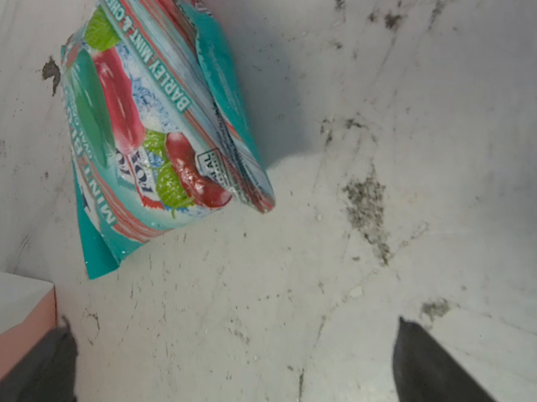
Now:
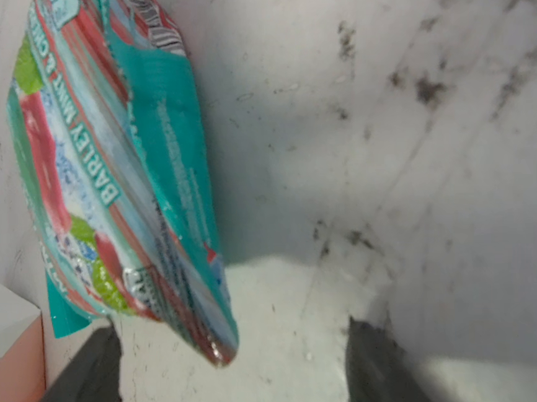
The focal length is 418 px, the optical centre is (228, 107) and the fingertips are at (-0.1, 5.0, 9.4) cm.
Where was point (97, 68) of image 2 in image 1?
[168, 21]
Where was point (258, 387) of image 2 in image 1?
[280, 256]
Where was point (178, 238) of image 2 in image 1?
[234, 128]
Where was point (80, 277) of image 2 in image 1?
[143, 188]
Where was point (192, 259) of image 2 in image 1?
[244, 141]
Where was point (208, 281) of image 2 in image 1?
[255, 155]
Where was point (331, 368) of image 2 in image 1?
[336, 219]
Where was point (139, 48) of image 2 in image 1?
[193, 11]
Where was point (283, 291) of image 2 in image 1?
[298, 178]
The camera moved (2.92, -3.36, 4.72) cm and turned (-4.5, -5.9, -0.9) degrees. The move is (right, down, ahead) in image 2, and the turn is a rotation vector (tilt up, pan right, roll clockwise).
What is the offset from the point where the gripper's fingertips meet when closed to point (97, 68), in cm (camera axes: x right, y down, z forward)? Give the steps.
Match in image 1: (168, 21)
Lens distortion: small
Without the rotation = (168, 21) rotated by (4.5, 5.9, 0.9) degrees = (212, -14)
Shift in x = 212 - 97 = 115 px
Pixels from centre = 212 - 228 = -16 px
Depth = (focal length * move right - pixels from centre * move ahead) / shift = (418 * 2.92 - (-16) * 4.72) / 115 = (1220.56 - (-75.52)) / 115 = 1296.08 / 115 = 11.3 cm
Right of the camera = (x - centre x) * depth / focal length = (97 - 228) * 11.3 / 418 = -3.5 cm
Down from the camera = (y - centre y) * depth / focal length = (68 - 107) * 11.3 / 418 = -1.1 cm
From the fingertips = (right, down, depth) - fingertips = (-3.5, -1.1, 11.3) - (-0.1, 5.0, 9.4) = (-3.4, -6.1, 1.9) cm
If I closed now, would that point be between the fingertips? no
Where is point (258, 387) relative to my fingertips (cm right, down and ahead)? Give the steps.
Match in image 1: (280, 256)
Lens distortion: small
Without the rotation = (280, 256) rotated by (4.5, 5.9, 0.9) degrees = (321, 223)
Shift in y = 223 - 387 = -164 px
Pixels from centre = 223 - 107 = 116 px
Depth = (focal length * move down - pixels from centre * move ahead) / shift = (418 * (-3.36) - 116 * 4.72) / (-164) = (-1404.48 - 547.52) / (-164) = -1952 / (-164) = 11.9 cm
Right of the camera: about 0.9 cm
Down from the camera: about 7.5 cm
From the fingertips = (right, down, depth) - fingertips = (0.9, 7.5, 11.9) - (-0.1, 5.0, 9.4) = (1.0, 2.5, 2.5) cm
If I closed now, would that point be between the fingertips? no
